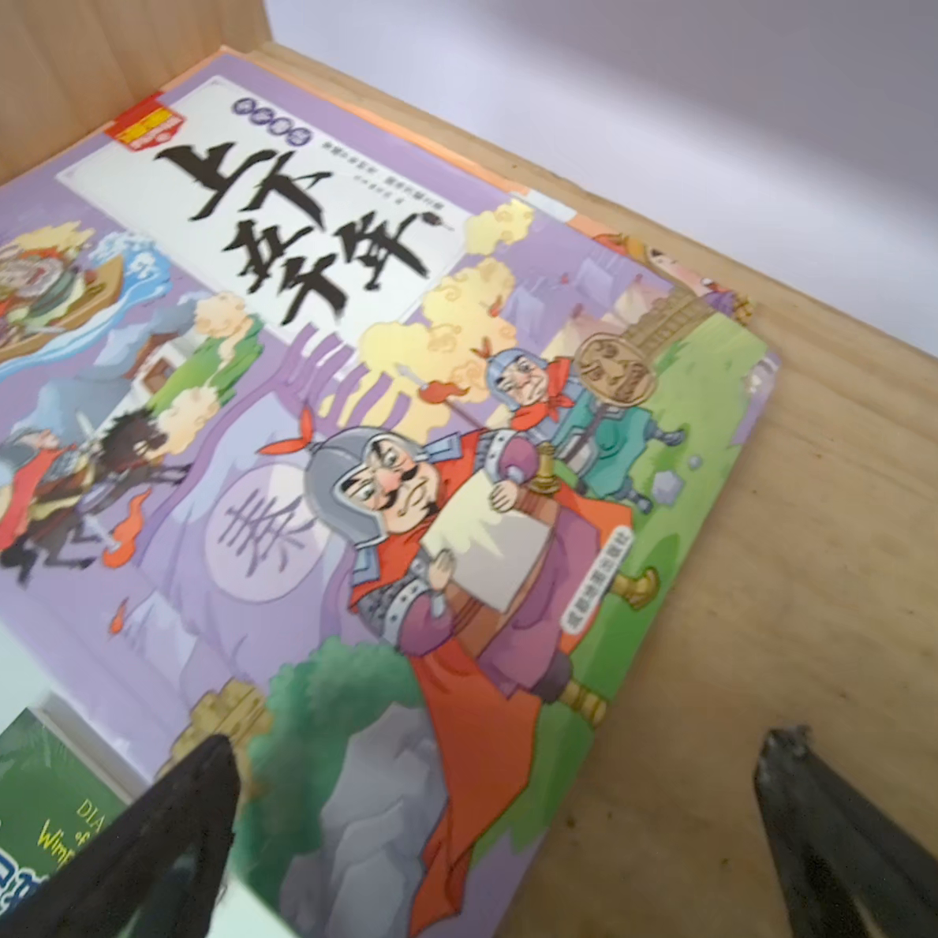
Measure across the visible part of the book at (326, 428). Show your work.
True span ~ 18.3 cm
Edges: (63, 690), (556, 201)
Span in pixels = sqrt((556 - 63)**2 + (690 - 201)**2) = 694 px
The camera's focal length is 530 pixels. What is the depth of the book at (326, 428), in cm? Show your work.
Depth = focal length * true span / span in pixels = 530 * 18.3 / 694 = 14.0 cm
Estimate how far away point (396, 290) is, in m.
0.161
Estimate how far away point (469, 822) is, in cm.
10.3
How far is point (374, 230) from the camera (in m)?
0.172
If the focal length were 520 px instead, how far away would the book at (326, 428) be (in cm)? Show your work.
Depth = focal length * true span / span in pixels = 520 * 18.3 / 694 = 13.7 cm
